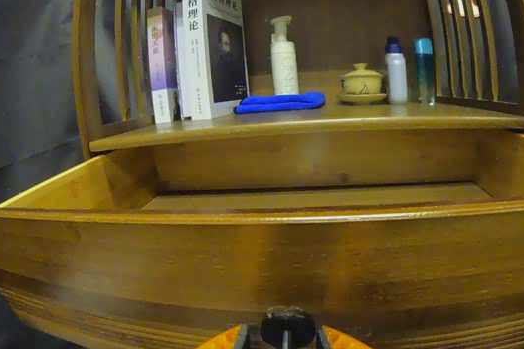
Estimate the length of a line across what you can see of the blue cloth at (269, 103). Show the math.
Real size ≈ 14.4 cm
Edges: (236, 106), (326, 99)
Size in the image = √((326 − 236)² + (106 − 99)²) = 90 px
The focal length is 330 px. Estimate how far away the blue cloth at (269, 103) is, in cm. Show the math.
Depth = focal length × real size / size in the image = 330 × 14.4 / 90 = 52.8 cm
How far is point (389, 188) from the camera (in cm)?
42.8
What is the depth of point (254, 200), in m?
0.43
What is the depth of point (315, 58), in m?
0.60
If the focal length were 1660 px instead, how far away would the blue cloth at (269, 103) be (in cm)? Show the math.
Depth = focal length × real size / size in the image = 1660 × 14.4 / 90 = 265.6 cm
